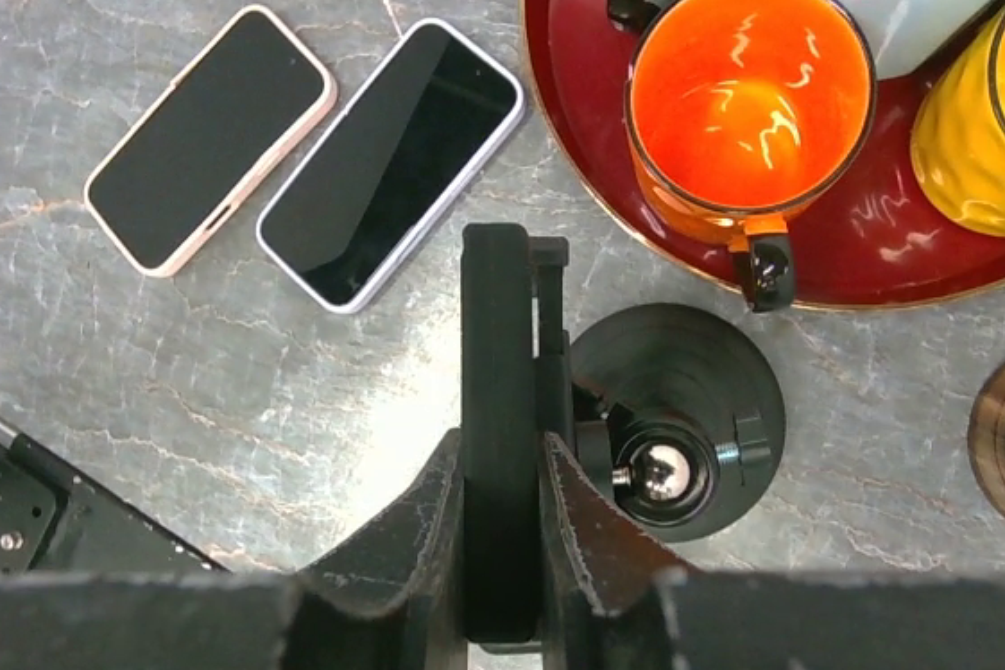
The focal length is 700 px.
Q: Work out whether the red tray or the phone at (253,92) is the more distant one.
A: The phone.
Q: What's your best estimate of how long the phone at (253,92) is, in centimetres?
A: About 15.0 centimeters.
